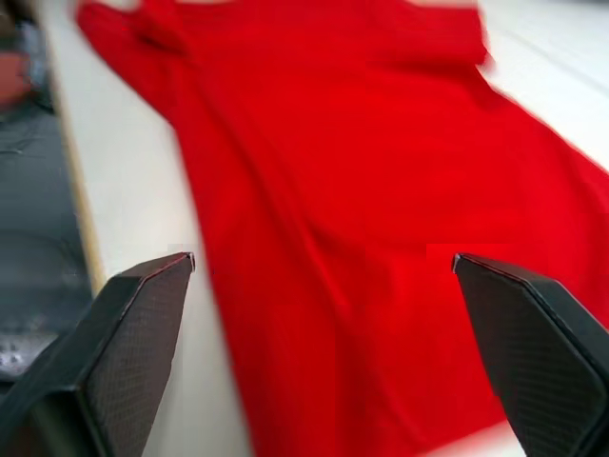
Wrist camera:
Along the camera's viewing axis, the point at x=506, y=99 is 28.6 cm out.
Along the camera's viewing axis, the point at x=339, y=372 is 14.3 cm out.
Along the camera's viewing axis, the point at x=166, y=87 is 26.8 cm out.
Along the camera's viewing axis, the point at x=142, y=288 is 7.1 cm out.
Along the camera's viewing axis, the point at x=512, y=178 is 23.3 cm out.
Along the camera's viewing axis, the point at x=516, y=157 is 24.6 cm out.
